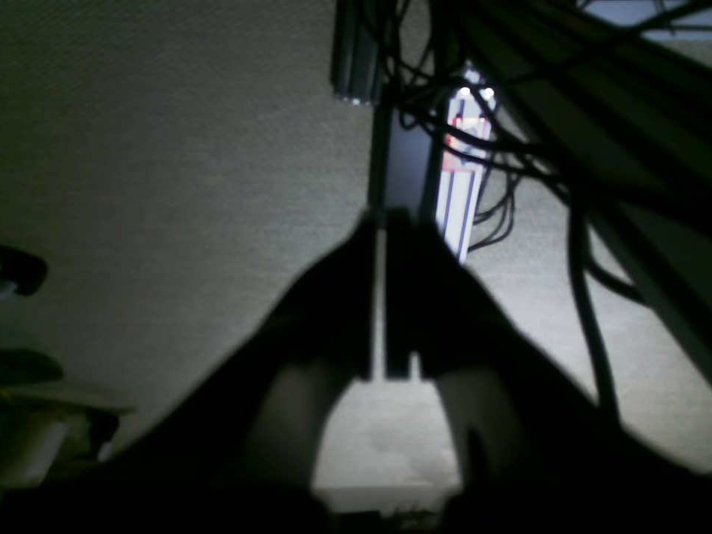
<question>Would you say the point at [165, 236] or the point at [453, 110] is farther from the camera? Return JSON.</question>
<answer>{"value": "point at [165, 236]"}</answer>
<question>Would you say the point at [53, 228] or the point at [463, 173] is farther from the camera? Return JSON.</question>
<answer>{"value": "point at [53, 228]"}</answer>
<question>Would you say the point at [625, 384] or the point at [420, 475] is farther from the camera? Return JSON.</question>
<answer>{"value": "point at [420, 475]"}</answer>
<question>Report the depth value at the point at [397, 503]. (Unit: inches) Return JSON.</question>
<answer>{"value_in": 58}</answer>
